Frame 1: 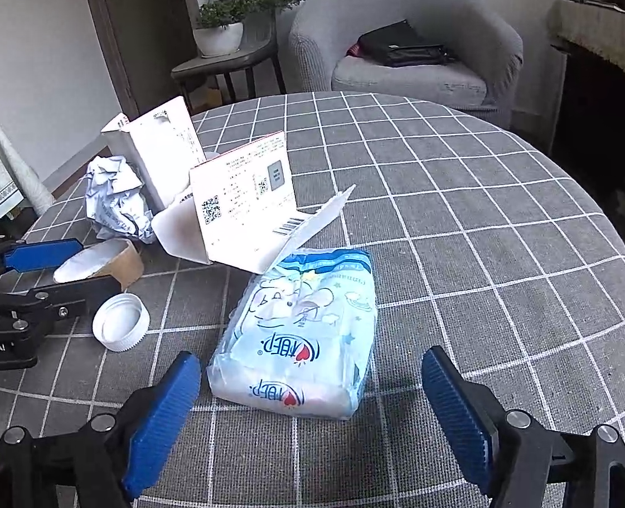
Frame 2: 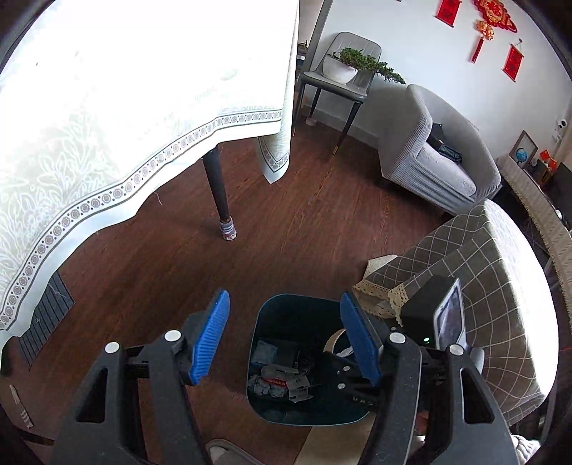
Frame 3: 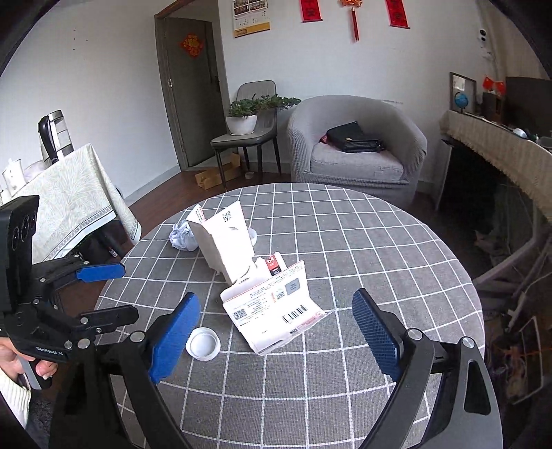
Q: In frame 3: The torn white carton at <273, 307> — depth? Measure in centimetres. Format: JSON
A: {"result_cm": 17.9}
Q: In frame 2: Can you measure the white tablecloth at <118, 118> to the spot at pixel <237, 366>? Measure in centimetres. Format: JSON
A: {"result_cm": 58.5}
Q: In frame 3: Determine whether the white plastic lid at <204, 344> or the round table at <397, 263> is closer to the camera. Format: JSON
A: {"result": "white plastic lid"}
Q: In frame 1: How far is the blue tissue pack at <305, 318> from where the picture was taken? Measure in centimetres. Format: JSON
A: {"result_cm": 12.5}
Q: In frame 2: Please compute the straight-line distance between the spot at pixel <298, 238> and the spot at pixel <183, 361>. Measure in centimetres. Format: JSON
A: {"result_cm": 75.9}
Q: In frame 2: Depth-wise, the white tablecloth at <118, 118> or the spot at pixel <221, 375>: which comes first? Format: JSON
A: {"result": "white tablecloth at <118, 118>"}
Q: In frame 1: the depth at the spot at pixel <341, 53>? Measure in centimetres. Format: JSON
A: {"result_cm": 110.4}
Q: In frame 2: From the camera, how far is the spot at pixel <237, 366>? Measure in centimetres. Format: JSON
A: {"result_cm": 50.5}
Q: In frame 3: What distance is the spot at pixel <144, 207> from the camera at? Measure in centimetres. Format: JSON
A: {"result_cm": 166.2}
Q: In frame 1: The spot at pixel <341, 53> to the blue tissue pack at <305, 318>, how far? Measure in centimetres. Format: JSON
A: {"result_cm": 124.6}
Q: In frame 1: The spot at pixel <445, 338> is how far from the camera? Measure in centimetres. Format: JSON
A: {"result_cm": 13.1}
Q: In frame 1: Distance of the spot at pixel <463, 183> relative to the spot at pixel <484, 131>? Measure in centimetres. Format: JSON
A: {"result_cm": 9.7}
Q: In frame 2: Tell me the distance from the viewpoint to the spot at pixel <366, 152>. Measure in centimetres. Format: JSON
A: {"result_cm": 145.7}
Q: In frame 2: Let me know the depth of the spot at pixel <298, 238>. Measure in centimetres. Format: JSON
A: {"result_cm": 81.9}
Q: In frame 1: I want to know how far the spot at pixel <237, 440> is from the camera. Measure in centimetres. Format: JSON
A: {"result_cm": 11.2}
